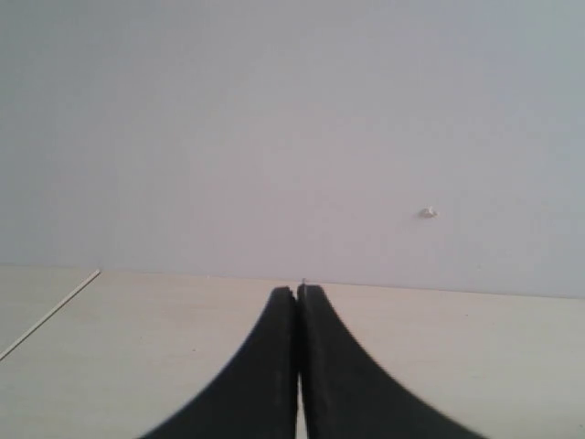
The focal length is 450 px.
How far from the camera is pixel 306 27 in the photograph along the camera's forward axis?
23.23 inches

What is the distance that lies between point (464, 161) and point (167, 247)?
1.550 ft

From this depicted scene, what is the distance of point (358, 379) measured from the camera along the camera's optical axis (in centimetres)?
7.4

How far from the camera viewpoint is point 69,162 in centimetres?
69.5

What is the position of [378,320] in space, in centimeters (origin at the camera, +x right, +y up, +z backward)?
(12.0, -16.6, -61.8)

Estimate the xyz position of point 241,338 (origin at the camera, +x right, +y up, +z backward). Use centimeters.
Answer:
(-6.2, -17.6, -56.8)

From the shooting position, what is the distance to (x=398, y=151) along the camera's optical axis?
0.64 meters

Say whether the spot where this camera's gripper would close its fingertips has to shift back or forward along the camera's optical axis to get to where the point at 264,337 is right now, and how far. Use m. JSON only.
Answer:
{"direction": "back", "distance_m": 0.031}

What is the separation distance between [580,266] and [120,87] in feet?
2.36

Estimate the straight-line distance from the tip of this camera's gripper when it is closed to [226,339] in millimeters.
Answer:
479

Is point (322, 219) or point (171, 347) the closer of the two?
point (171, 347)

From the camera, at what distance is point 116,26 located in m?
0.61

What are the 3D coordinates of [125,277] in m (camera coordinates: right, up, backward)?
(-0.270, -0.128, -0.740)

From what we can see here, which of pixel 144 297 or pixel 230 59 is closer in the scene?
pixel 230 59

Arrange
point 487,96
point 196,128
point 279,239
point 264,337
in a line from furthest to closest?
point 279,239 → point 196,128 → point 487,96 → point 264,337

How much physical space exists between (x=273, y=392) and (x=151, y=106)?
24.99 inches

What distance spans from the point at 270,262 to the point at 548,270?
16.54 inches

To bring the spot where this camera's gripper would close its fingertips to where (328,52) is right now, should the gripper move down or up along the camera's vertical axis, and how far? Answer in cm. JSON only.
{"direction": "up", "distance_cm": 22.6}

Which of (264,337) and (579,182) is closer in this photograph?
(264,337)

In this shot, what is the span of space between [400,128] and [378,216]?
0.14 meters

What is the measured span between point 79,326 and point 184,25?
1.380 ft

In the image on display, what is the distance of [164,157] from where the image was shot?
0.68 m

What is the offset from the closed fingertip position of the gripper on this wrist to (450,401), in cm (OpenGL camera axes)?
(16.1, -17.4, -34.5)

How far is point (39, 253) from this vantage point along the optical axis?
76.0cm

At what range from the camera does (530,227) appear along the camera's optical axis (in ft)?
2.15

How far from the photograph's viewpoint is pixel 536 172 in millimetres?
628

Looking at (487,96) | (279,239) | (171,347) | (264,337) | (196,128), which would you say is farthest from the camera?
(279,239)
